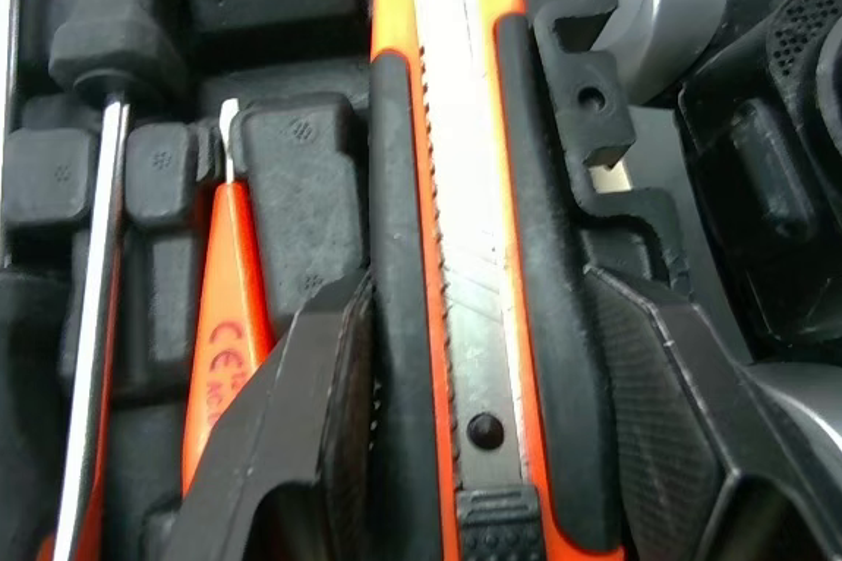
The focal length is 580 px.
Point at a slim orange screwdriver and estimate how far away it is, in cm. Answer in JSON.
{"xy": [236, 339], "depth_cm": 9.7}
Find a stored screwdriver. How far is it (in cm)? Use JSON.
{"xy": [116, 54], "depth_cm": 10.9}
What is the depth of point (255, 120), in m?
0.11
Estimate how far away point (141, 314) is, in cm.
9.7
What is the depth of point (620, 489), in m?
0.08
